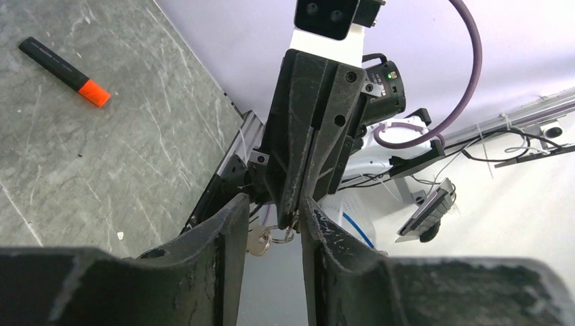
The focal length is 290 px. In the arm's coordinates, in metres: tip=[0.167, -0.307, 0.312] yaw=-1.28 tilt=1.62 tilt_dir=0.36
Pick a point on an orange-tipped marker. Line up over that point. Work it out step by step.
Orange-tipped marker: at (30, 47)
Going straight down, the gripper lands at: (18, 306)
Error right in the picture ≈ -0.147 m (measured in the arm's xy plane; from this camera angle, the point appears right of the landing spot)
Error up in the picture ≈ 0.253 m
Picture right, in the arm's axes = (cos(yaw), sin(yaw)) = (cos(-1.28), sin(-1.28)) = (0.287, -0.958)
Picture up, in the arm's axes = (-sin(yaw), cos(yaw)) = (0.958, 0.287)
Move = error right × picture right + error up × picture up = -0.147 × (0.287, -0.958) + 0.253 × (0.958, 0.287) = (0.200, 0.213) m
Target = tip + move = (0.167, -0.307) + (0.200, 0.213) = (0.367, -0.094) m
Length of the move = √(0.200² + 0.213²) = 0.292 m
Lined up before the move (within 0.02 m)? 0.292 ≥ 0.02, so no
